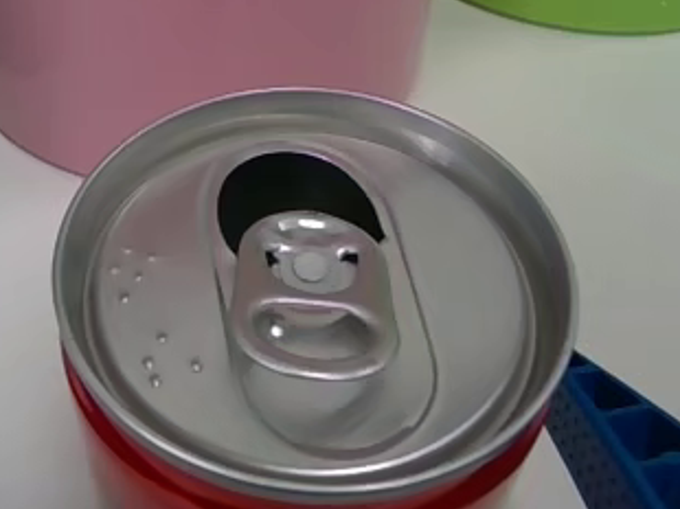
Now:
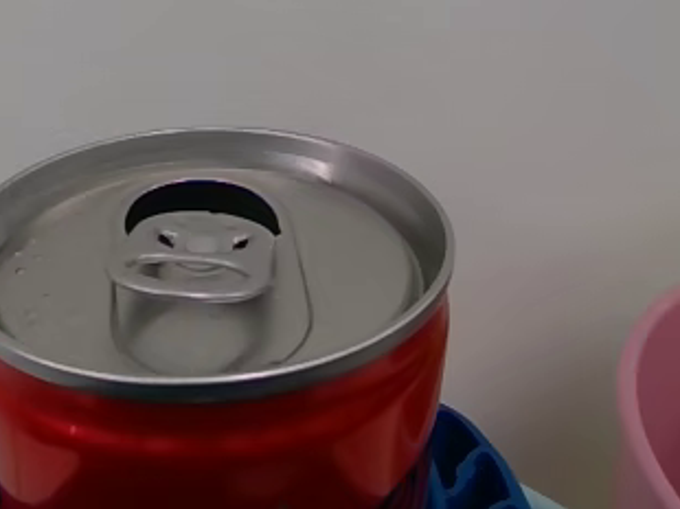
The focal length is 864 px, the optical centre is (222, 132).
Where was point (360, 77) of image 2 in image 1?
out of view
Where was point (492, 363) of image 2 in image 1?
out of view
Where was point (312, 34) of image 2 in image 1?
out of view
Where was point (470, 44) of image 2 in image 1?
out of view
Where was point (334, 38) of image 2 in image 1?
out of view
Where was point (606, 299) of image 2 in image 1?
out of view
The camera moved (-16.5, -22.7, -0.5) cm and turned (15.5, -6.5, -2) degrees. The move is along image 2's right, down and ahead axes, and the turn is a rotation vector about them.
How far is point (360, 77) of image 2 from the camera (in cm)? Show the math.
Same point in image 1: out of view, so can't triangulate
Depth by eye ≈ 27.1 cm
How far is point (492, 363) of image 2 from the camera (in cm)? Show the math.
Same point in image 1: out of view, so can't triangulate
Depth by eye ≈ 31.6 cm
